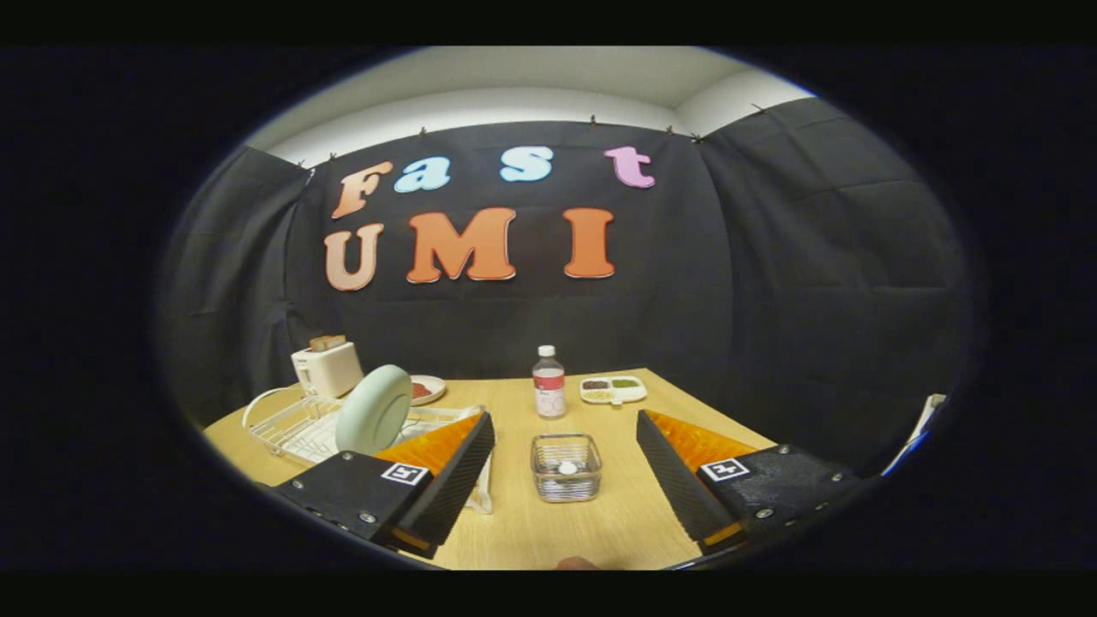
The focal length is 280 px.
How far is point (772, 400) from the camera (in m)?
0.682
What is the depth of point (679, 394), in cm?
59.1
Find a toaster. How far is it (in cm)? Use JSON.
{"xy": [326, 366], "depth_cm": 52.0}
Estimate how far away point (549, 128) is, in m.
0.797
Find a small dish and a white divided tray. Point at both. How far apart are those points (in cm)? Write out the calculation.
Small dish: pixel (428, 388), depth ≈ 66.7 cm
White divided tray: pixel (612, 390), depth ≈ 62.9 cm
Difference across the image ≈ 46.8 cm
Depth difference = 66.7 - 62.9 = 3.8 cm
Total distance = √(difference across the image² + depth difference²) = √(46.8² + 3.8²) = 47.0 cm
